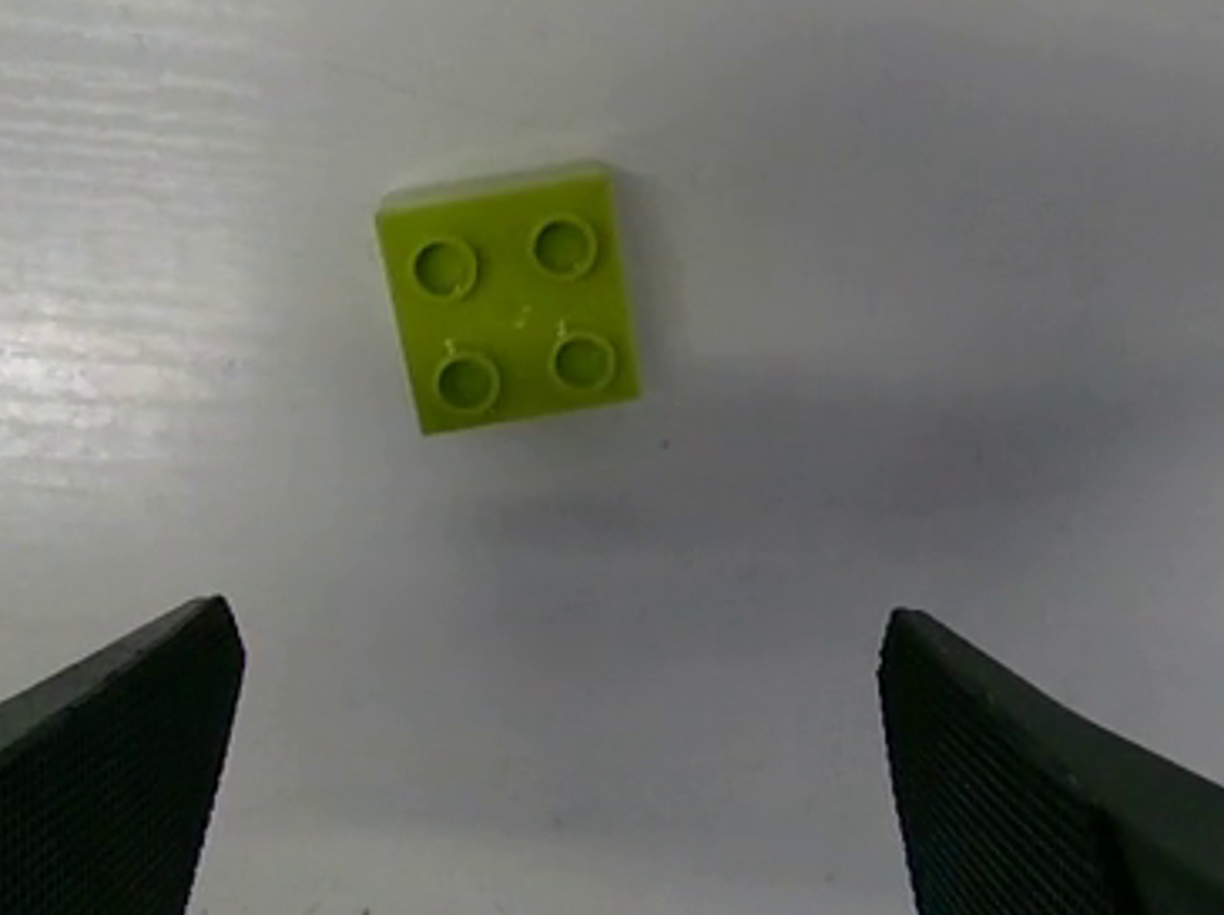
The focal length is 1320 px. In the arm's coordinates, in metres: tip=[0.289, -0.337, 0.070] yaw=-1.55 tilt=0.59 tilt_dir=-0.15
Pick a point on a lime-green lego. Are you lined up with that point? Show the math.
Lime-green lego: pixel (514, 296)
Spot straight below the gripper: (528, 473)
Error right in the picture: about -0.002 m
Error up in the picture: about 0.031 m
Picture right, in the arm's axes = (cos(yaw), sin(yaw)) = (cos(-1.55), sin(-1.55)) = (0.021, -1.000)
Picture up, in the arm's axes = (-sin(yaw), cos(yaw)) = (1.000, 0.021)
Move = error right * picture right + error up * picture up = -0.002 * (0.021, -1.000) + 0.031 * (1.000, 0.021) = (0.031, 0.003) m
Goal = tip + move = (0.289, -0.337) + (0.031, 0.003) = (0.320, -0.334) m
Distance to move = sqrt(0.031^2 + 0.003^2) = 0.031 m
Lined up (within 0.02 m)? 0.031 >= 0.02, so no
